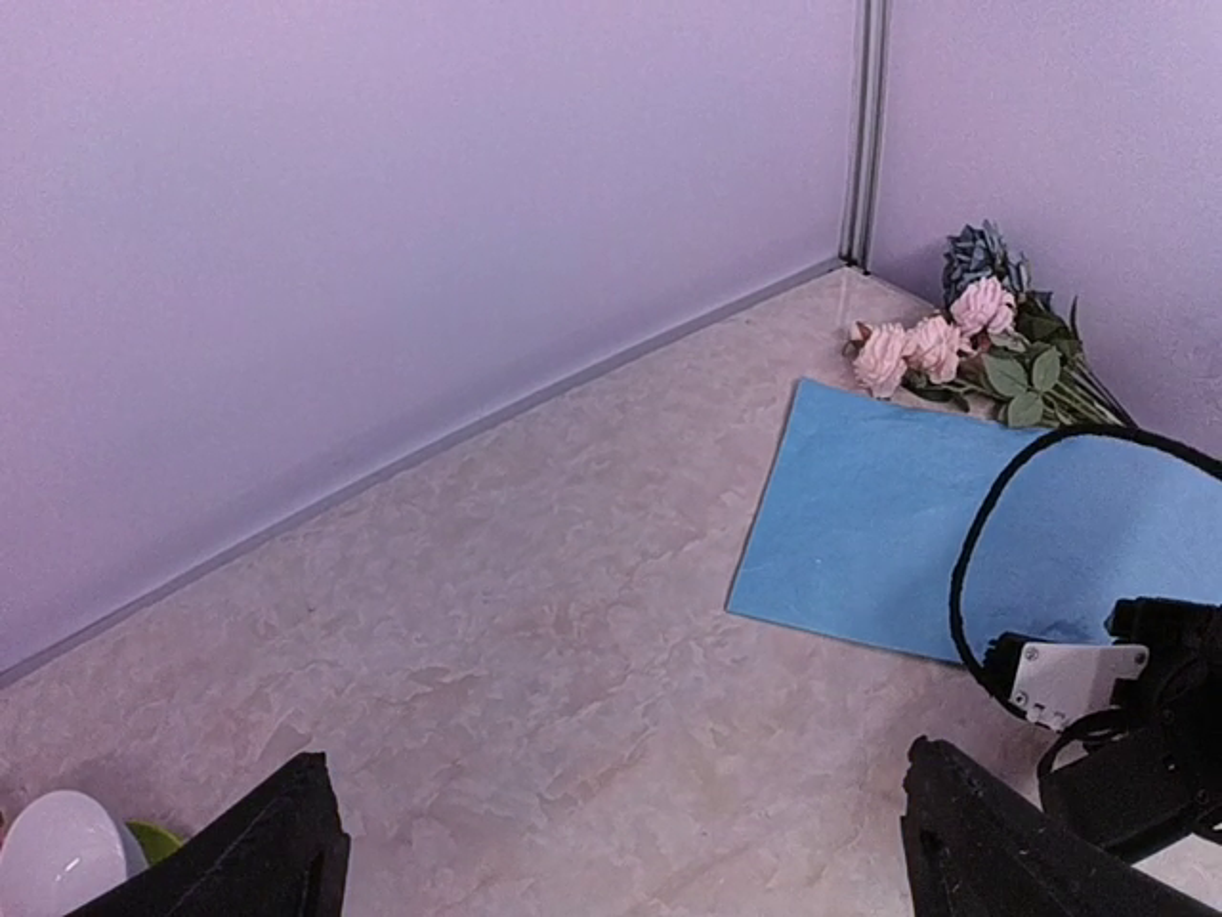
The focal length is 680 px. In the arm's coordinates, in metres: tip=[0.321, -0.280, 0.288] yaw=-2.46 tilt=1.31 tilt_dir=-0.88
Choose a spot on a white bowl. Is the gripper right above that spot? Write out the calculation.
White bowl: at (83, 841)
Going straight down, the gripper lands: below the picture
Error right in the picture: about -0.348 m
Error up in the picture: about 0.021 m
Picture right, in the arm's axes = (cos(yaw), sin(yaw)) = (cos(-2.46), sin(-2.46)) = (-0.777, -0.630)
Picture up, in the arm's axes = (-sin(yaw), cos(yaw)) = (0.630, -0.777)
Move = error right * picture right + error up * picture up = -0.348 * (-0.777, -0.630) + 0.021 * (0.630, -0.777) = (0.284, 0.203) m
New position = tip + move = (0.321, -0.280) + (0.284, 0.203) = (0.605, -0.077) m
Distance to move = sqrt(0.284^2 + 0.203^2) = 0.349 m
Lined up (within 0.02 m)? 0.349 >= 0.02, so no
